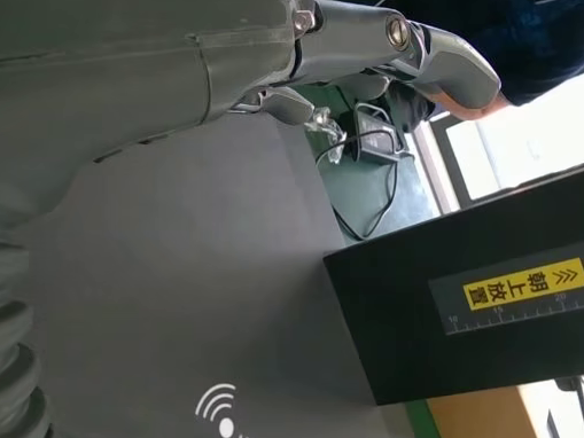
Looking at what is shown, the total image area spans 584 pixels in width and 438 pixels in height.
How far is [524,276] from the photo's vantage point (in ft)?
1.117

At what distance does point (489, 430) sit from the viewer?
0.517 meters

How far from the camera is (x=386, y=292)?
0.412 m

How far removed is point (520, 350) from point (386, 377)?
124mm

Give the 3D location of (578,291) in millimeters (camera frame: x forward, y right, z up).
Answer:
(320, 200, -52)

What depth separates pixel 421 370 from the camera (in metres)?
0.406

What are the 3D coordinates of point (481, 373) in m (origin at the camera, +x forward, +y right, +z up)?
(0.374, 0.149, -0.122)

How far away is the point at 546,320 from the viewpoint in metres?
0.336

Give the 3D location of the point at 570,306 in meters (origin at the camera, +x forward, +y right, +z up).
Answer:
(0.325, 0.197, -0.063)

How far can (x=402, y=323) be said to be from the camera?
408mm

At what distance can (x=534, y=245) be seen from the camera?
33.3cm

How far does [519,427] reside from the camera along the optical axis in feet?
1.638

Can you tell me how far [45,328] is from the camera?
238mm
